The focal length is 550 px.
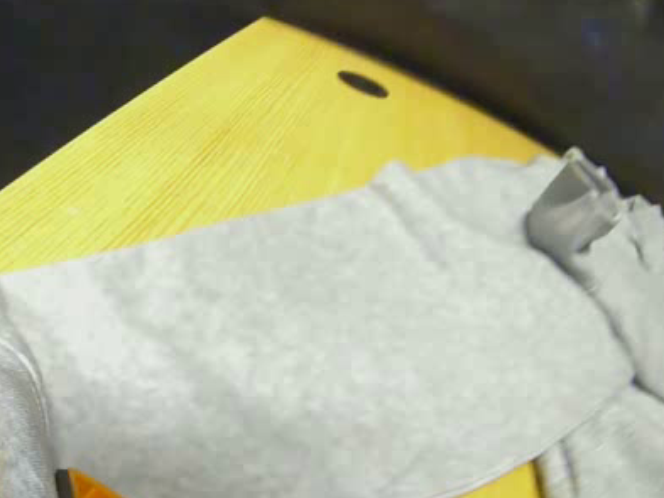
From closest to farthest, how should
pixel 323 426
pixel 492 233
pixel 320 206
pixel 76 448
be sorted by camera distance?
1. pixel 76 448
2. pixel 323 426
3. pixel 320 206
4. pixel 492 233

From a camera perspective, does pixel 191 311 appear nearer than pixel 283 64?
Yes

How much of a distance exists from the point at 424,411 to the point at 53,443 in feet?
0.51

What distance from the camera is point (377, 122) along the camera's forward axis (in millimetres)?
469

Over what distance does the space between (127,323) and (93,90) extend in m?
0.49

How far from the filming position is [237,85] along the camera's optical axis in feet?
1.41

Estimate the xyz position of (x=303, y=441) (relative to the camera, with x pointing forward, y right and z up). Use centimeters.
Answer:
(19.2, -0.5, -7.9)

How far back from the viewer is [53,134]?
59.7 cm

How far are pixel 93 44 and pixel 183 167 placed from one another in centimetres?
35.6

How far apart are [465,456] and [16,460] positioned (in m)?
0.18

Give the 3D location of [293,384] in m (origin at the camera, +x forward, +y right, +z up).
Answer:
(0.210, -0.013, -0.059)

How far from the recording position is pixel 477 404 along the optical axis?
9.72 inches

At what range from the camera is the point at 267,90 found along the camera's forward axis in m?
0.44

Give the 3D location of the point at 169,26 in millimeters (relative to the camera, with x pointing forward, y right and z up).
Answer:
(556, -159, 290)

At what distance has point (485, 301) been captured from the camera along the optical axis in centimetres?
30.7

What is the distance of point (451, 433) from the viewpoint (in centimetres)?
22.8

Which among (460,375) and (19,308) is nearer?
(19,308)

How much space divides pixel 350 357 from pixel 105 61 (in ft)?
1.67

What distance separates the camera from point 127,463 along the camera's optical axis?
0.15m

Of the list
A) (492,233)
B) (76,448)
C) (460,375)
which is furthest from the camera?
(492,233)

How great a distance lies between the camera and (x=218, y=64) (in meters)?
0.45

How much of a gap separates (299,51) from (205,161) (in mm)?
295
